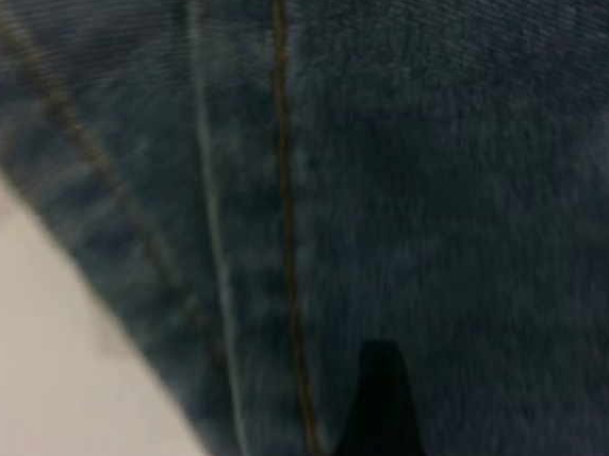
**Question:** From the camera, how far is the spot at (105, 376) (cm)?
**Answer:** 14.6cm

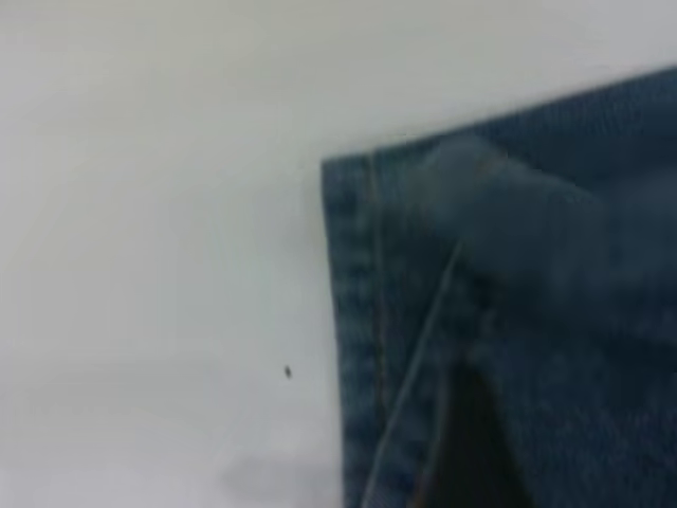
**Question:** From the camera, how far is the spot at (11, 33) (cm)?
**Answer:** 23.7cm

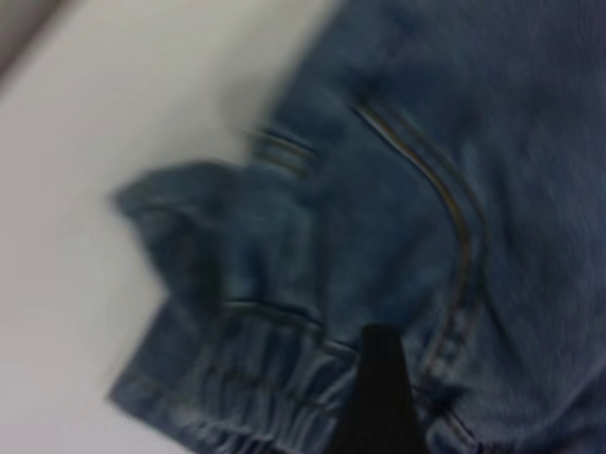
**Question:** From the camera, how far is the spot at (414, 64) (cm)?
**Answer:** 25.5cm

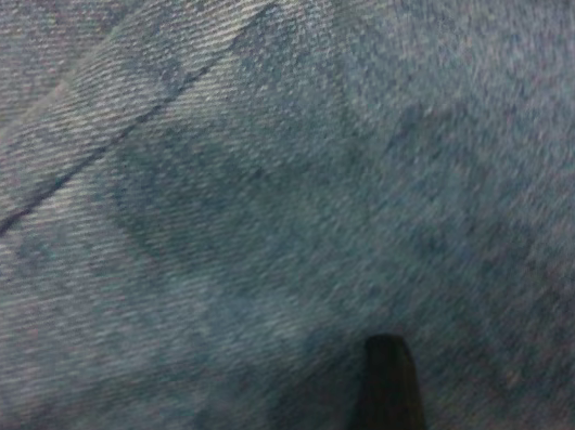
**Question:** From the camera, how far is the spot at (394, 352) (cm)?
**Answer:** 11.6cm

